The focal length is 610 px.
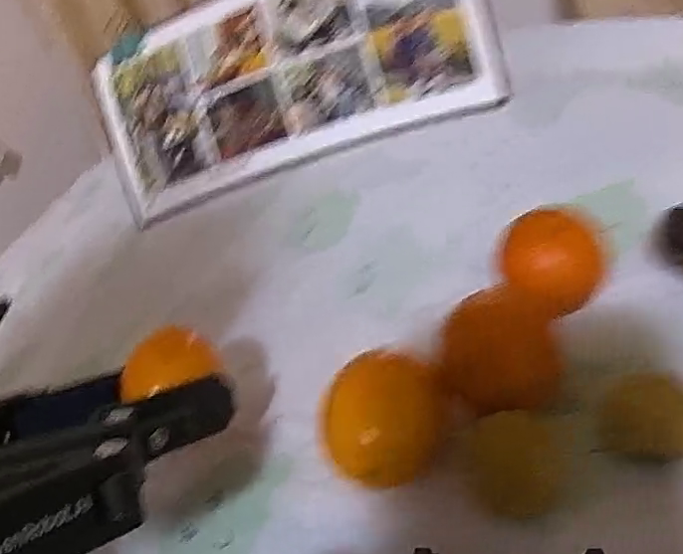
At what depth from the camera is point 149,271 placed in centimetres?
39.9

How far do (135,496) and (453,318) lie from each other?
0.332 ft

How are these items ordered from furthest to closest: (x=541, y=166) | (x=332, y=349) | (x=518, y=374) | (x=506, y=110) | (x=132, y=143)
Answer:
(x=132, y=143), (x=506, y=110), (x=541, y=166), (x=332, y=349), (x=518, y=374)

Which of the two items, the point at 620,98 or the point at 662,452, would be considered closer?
the point at 662,452

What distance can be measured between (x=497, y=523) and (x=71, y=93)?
1089 mm

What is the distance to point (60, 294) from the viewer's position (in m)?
0.451

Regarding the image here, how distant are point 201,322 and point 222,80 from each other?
8.45 inches

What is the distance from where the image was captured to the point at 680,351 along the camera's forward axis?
0.563 ft

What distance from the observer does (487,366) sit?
0.164 m

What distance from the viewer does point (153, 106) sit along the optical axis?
1.492 feet

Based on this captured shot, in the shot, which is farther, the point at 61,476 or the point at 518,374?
the point at 518,374

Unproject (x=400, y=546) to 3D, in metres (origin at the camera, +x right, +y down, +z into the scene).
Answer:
(0.015, 0.074, 0.157)

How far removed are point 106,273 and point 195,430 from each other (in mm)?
293

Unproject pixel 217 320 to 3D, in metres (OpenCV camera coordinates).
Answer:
(-0.062, 0.020, 0.303)

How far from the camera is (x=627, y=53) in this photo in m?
0.397

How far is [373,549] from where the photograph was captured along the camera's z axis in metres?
0.160

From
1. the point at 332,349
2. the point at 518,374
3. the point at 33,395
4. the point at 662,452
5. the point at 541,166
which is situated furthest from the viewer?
the point at 541,166

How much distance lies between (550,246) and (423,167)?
17.0 centimetres

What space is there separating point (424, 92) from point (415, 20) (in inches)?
2.07

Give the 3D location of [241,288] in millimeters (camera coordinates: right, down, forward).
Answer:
(-53, 5, 319)

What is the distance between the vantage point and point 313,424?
0.697ft

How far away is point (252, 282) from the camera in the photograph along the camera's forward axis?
31.9 centimetres

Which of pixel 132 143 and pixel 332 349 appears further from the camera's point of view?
pixel 132 143
